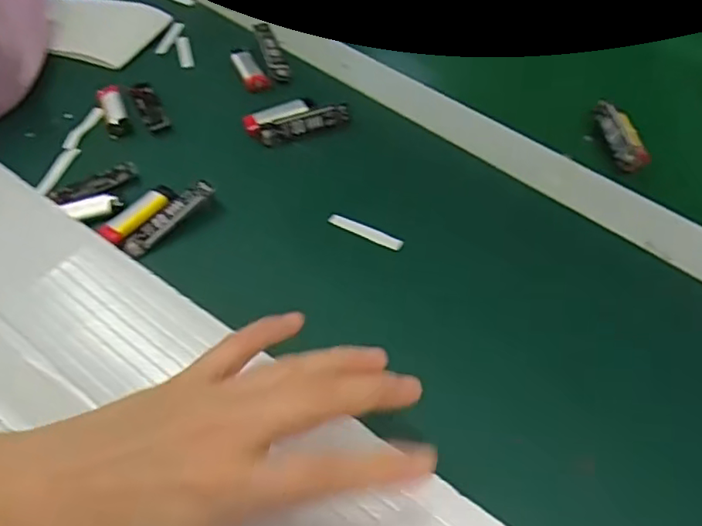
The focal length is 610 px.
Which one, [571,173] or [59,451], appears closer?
[59,451]

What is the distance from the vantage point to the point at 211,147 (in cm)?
44.4

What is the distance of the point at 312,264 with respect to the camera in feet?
1.419

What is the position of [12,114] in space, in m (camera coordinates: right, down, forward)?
(-0.267, -0.117, 0.476)

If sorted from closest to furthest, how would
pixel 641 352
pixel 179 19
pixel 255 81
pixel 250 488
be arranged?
1. pixel 250 488
2. pixel 641 352
3. pixel 255 81
4. pixel 179 19

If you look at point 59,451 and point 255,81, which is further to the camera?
point 255,81

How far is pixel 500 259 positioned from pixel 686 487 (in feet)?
0.563

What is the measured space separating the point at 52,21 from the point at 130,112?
0.160 meters

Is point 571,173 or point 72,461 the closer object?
point 72,461

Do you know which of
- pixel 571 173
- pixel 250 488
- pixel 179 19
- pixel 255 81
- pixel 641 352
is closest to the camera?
pixel 250 488

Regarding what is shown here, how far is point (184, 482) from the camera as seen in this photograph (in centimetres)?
21.3

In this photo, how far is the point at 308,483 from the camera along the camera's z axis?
217mm

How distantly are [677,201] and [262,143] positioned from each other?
656 millimetres

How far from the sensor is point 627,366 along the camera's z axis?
0.365 m

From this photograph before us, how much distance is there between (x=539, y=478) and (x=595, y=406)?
56mm

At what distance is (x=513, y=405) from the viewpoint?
1.300 feet

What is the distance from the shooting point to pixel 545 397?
0.389 metres

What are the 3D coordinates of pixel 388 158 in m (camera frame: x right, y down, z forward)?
(0.028, -0.077, 0.446)

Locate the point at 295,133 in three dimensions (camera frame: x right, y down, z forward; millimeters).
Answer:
(-40, -95, 440)

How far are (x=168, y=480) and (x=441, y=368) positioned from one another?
9.38 inches

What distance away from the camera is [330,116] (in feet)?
1.454

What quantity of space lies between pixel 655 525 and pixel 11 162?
47.6cm

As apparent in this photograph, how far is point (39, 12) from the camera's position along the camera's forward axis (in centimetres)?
53.6
